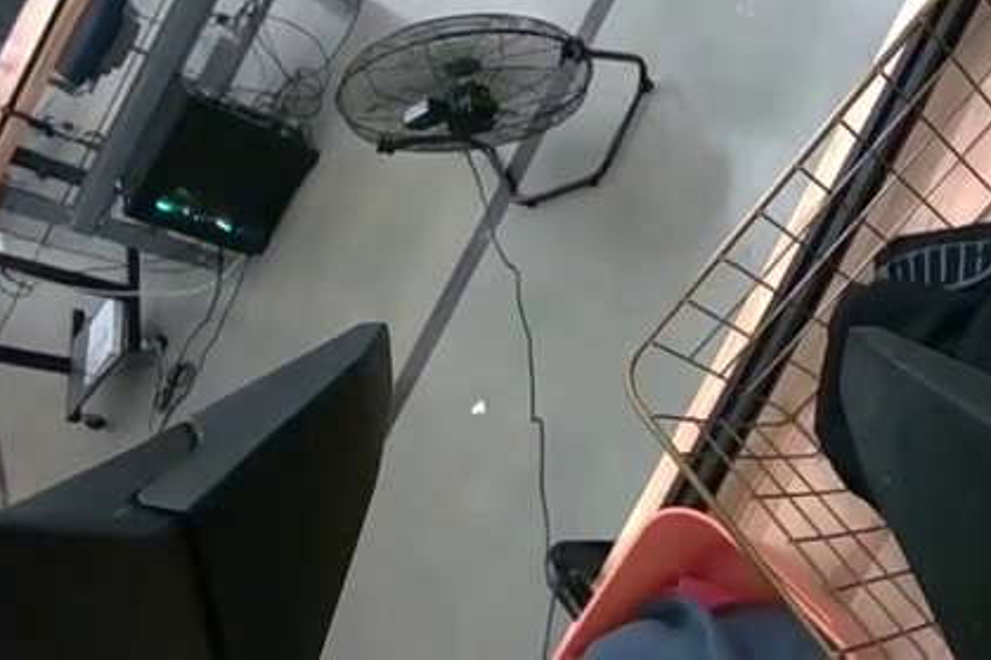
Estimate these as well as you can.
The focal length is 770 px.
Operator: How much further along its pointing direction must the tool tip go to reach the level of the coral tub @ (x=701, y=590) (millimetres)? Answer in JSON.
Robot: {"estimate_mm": 229}
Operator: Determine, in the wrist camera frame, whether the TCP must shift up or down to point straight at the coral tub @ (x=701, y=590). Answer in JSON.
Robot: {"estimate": "down"}
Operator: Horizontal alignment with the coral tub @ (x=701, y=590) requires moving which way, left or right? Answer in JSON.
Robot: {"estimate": "right"}
